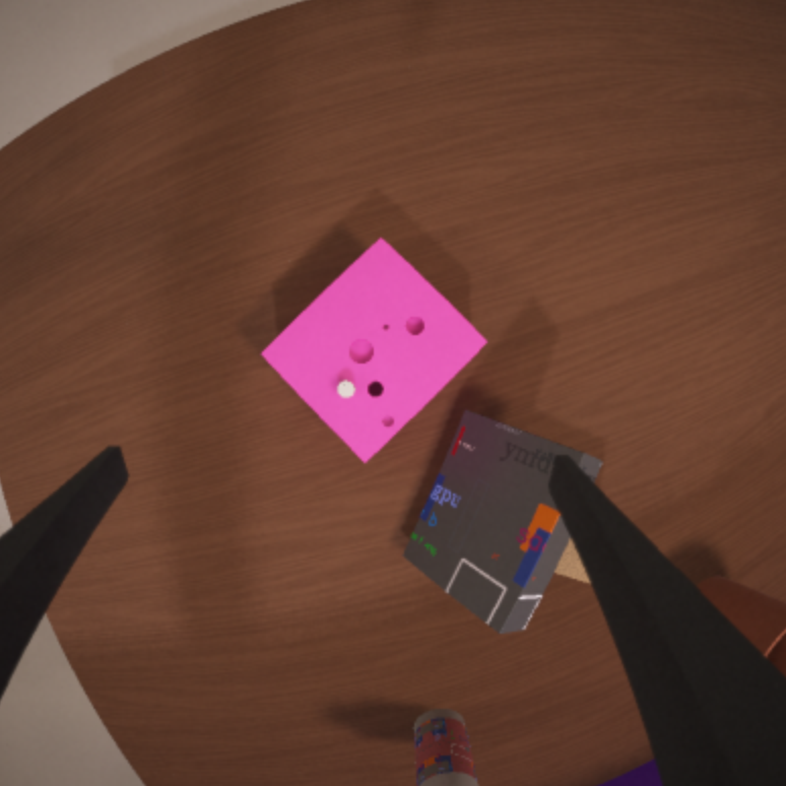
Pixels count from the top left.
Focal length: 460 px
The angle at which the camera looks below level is 90 deg.
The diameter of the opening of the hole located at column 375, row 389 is 0.01 metres.
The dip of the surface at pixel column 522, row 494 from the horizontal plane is 54 deg.
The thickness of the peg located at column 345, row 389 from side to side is 0.01 metres.
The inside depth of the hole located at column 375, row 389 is 0.02 metres.
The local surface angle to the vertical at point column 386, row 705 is 90 deg.
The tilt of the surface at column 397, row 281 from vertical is 90 deg.
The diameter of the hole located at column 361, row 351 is 0.02 metres.
